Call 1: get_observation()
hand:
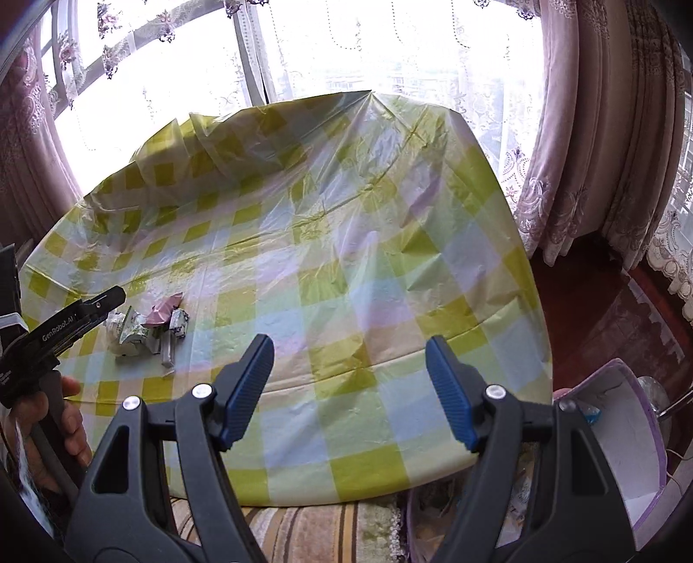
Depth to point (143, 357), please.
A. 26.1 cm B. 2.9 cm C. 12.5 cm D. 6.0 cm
A
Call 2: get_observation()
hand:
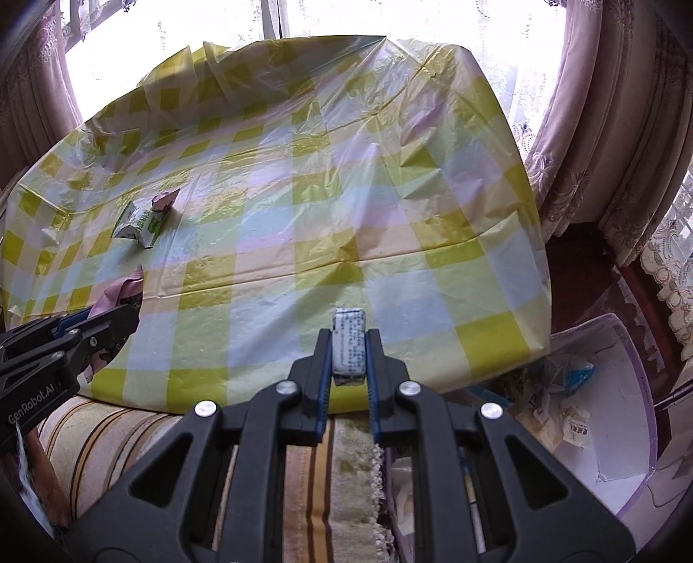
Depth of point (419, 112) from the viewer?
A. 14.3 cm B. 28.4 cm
B
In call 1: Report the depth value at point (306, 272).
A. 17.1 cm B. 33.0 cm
B
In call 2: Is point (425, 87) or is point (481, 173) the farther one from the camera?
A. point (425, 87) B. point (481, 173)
A
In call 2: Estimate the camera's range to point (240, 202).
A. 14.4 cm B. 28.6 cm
B
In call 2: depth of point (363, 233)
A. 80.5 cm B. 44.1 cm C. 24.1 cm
C
